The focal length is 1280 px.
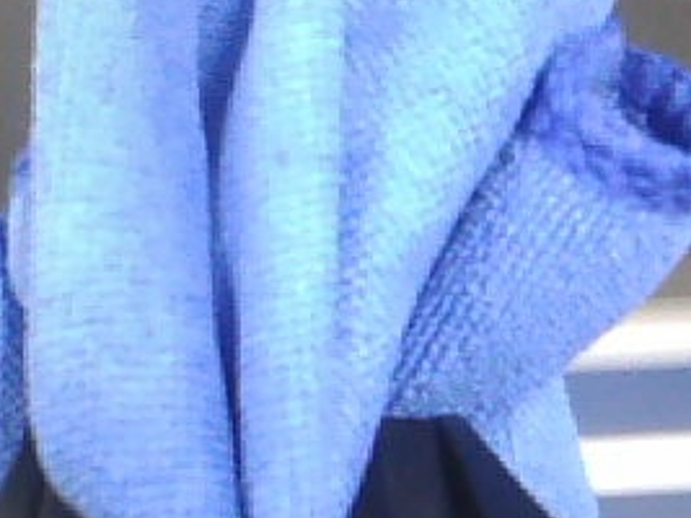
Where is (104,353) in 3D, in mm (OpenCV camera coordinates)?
(-18, 7, 94)

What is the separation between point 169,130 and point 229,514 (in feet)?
0.11

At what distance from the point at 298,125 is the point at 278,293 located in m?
0.01

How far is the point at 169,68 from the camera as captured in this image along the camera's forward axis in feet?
0.35

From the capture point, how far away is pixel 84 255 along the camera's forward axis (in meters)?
0.10

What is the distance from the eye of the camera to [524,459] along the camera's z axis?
124mm

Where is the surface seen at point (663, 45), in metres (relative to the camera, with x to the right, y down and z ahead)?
(0.103, -0.070, 0.425)

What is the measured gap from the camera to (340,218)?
0.340 feet

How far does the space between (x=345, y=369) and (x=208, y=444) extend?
0.041 ft

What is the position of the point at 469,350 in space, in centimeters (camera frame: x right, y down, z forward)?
(1.1, 0.8, 11.2)

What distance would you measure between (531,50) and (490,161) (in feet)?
0.03

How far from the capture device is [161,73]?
10.7 centimetres

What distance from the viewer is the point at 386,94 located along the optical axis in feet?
0.35

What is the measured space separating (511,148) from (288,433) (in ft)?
0.11

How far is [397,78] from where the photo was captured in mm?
108

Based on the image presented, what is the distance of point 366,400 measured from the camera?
0.10 meters

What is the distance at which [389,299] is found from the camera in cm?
10.3
